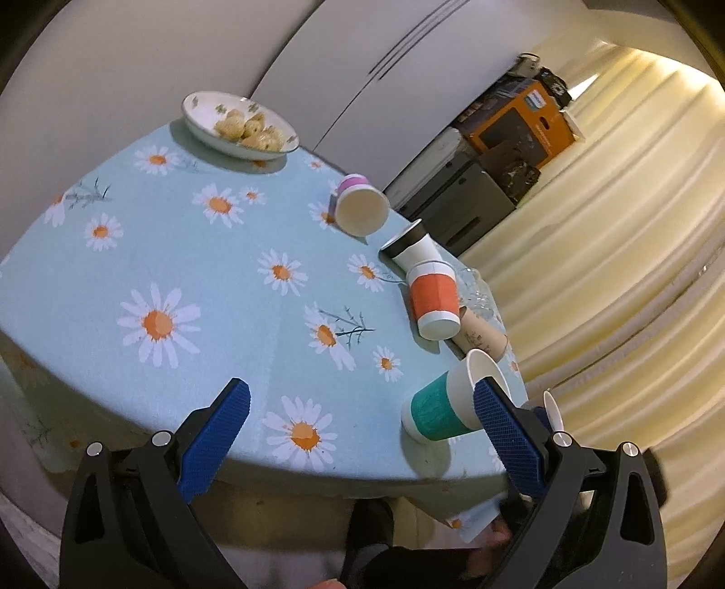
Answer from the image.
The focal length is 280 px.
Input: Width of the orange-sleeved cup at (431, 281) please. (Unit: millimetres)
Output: Close to 61 millimetres.
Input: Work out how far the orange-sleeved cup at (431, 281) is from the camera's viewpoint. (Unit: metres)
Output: About 0.362 metres.
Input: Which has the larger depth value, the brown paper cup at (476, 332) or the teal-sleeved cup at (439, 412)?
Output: The brown paper cup is farther.
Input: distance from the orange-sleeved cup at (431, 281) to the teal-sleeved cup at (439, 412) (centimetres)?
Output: It's about 18.7 centimetres.
